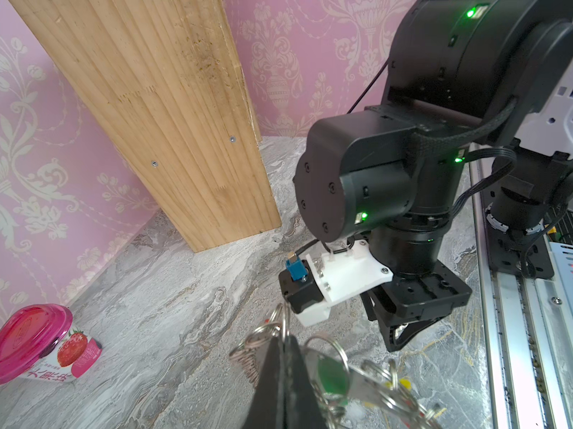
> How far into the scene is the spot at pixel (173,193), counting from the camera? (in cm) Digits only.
41.9
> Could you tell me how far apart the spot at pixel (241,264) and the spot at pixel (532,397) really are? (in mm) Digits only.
424
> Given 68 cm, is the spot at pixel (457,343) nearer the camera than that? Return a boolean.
True
